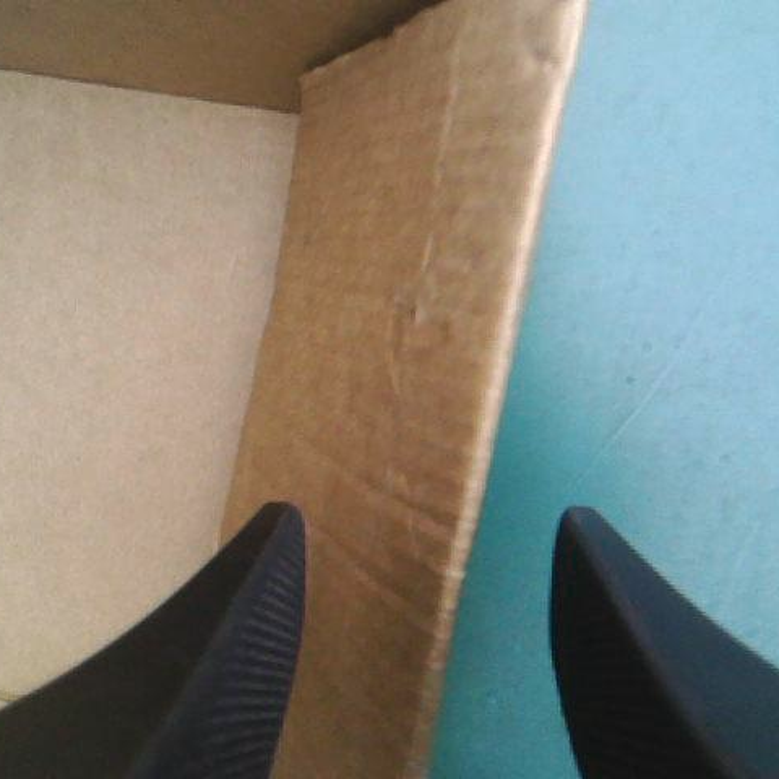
Q: Someone facing the camera is told to glance toward the teal-green cover at [724, 382]. With 12 o'clock straight ahead, should they glance nearer 3 o'clock or 9 o'clock?
A: 9 o'clock.
Q: Seen through the back of a slide of this image, which side holds the box at [202, 296], left or right?
A: Right.
